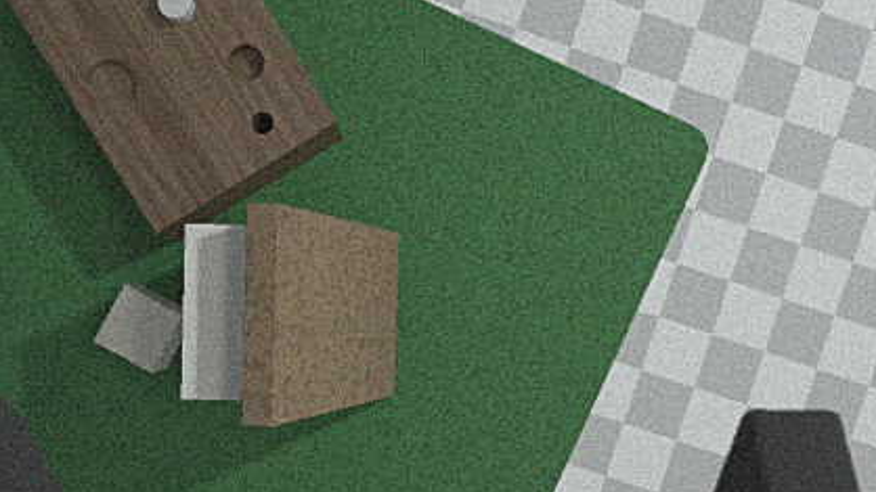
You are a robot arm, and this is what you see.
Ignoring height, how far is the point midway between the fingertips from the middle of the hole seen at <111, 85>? 6 inches.
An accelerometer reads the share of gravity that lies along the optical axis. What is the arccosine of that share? 4 deg.
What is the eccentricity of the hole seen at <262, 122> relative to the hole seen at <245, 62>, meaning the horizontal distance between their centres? 1 inch.
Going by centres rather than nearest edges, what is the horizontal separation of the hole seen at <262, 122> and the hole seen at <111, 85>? 3 inches.
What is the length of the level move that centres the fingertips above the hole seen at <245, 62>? 5 inches.
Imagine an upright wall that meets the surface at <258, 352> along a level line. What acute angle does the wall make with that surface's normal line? 18 deg.
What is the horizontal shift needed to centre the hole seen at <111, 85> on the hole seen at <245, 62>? 2 inches.
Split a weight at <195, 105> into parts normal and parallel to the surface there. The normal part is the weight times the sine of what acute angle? 90 deg.
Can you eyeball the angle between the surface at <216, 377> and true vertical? 90 deg.
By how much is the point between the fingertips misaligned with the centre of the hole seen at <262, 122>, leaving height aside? 4 inches.
